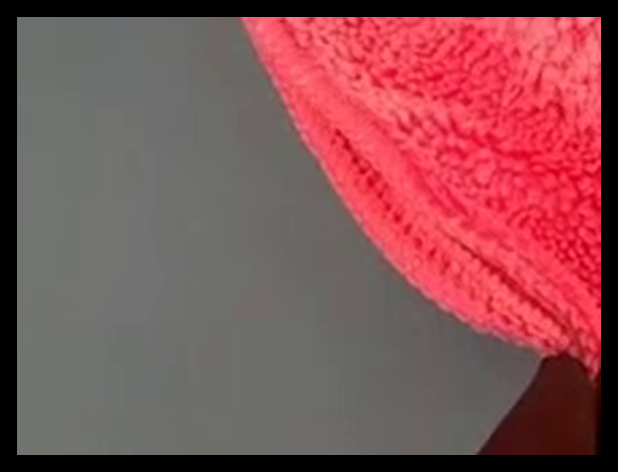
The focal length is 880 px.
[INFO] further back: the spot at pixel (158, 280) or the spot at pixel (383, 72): The spot at pixel (158, 280).
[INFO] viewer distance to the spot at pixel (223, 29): 15.4 cm.
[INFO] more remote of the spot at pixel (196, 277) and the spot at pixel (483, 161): The spot at pixel (196, 277).
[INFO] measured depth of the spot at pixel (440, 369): 13.2 cm.
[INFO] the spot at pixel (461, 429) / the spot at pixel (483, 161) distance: 4.0 cm.
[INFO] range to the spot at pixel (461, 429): 13.0 cm.
